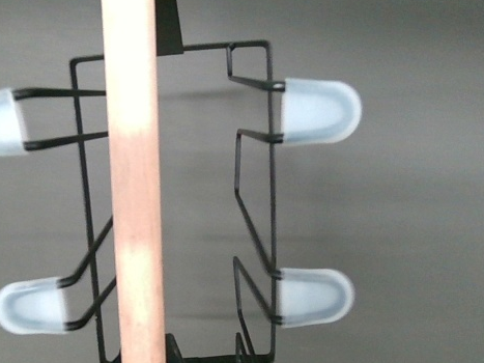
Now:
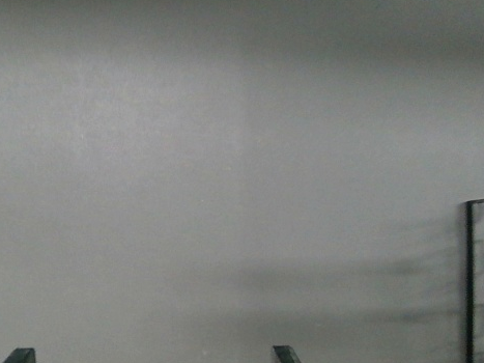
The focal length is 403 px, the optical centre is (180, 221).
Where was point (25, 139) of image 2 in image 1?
out of view
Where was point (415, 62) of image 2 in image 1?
[459, 35]
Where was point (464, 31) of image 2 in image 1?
out of view
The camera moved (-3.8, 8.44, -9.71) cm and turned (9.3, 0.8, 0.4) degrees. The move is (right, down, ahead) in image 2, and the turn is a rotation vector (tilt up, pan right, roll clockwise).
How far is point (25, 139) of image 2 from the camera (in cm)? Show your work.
In image 1: out of view, so can't triangulate
Depth ~ 52.7 cm
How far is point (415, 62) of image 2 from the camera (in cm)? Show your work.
In image 1: (459, 35)
Lens distortion: small
Corrected for the turn = (459, 35) rotated by (-9.3, -0.8, -0.4) degrees = (434, 109)
Disparity in y = 109 - 62 = 47 px
Pixels from centre = 109 - 221 = -112 px
Depth = (focal length * move down - pixels from centre * move ahead) / disparity = (403 * 8.44 - (-112) * (-9.71)) / 47 = (3401.32 - 1087.52) / 47 = 2313.8 / 47 = 49.2 cm
